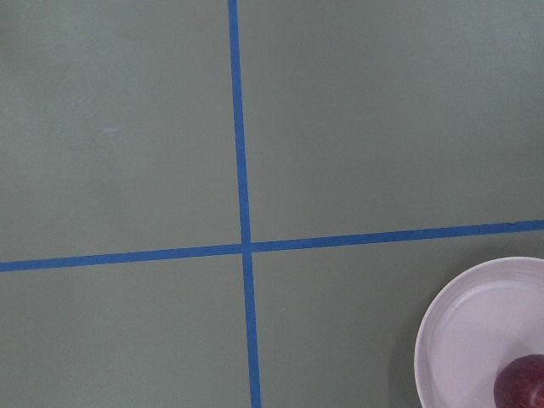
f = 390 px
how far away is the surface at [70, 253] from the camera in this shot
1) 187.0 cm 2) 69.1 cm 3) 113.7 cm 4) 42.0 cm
4)
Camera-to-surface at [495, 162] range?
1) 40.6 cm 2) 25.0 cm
1)
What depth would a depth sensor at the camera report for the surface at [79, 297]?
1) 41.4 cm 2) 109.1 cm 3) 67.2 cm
1)
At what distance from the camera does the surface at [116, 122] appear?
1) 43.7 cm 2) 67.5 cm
1)
